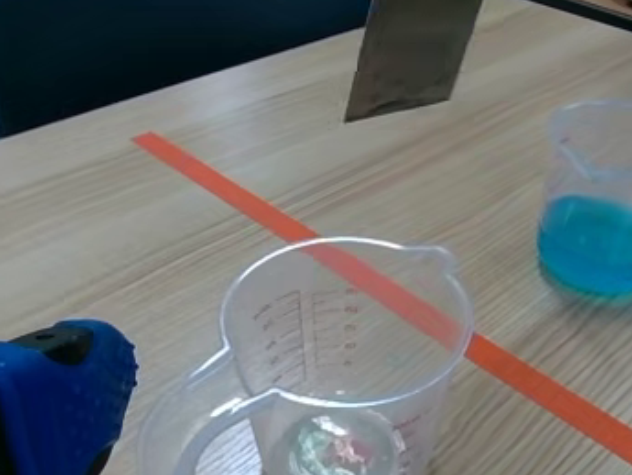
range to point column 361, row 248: 0.300 m
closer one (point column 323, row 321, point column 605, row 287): point column 323, row 321
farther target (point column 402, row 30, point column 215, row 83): point column 215, row 83
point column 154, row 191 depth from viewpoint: 0.507 m
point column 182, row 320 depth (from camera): 0.396 m
